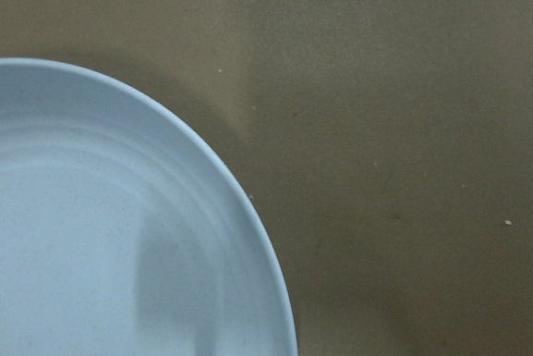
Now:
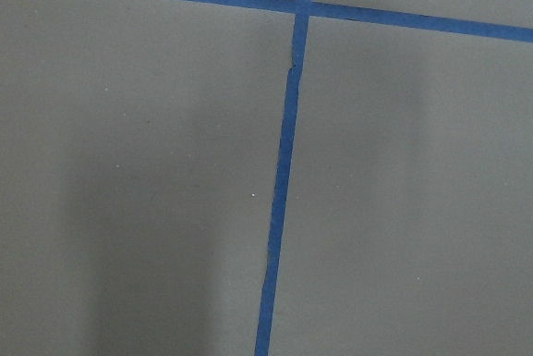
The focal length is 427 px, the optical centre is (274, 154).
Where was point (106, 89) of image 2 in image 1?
[219, 68]
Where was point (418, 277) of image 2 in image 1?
out of view
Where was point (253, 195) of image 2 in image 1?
[504, 221]
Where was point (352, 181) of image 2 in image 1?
out of view
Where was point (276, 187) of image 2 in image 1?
out of view
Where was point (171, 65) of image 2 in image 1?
[322, 13]
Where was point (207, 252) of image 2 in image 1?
[432, 340]
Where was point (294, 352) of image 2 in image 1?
out of view
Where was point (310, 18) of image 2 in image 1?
out of view
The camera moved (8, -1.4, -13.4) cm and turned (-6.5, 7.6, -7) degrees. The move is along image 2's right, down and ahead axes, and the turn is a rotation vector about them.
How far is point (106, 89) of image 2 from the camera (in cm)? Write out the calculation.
Match in image 1: (219, 68)
Lens distortion: small
With the camera's turn undone = (219, 68) rotated by (6.5, -7.6, 7) degrees = (172, 3)
Parallax in y = 3 − 89 = -86 px
Pixels from centre = 3 − 154 = -151 px
Depth = (focal length × move down − pixels from centre × move ahead) ÷ parallax = (427 × (-1.4) − (-151) × (-13.4)) ÷ (-86) = (-597.8 − 2023.4) ÷ (-86) = -2621.2 ÷ (-86) = 30.5 cm
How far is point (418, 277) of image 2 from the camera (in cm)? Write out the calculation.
Match in image 1: out of view, so can't triangulate
Depth by eye ≈ 31.7 cm
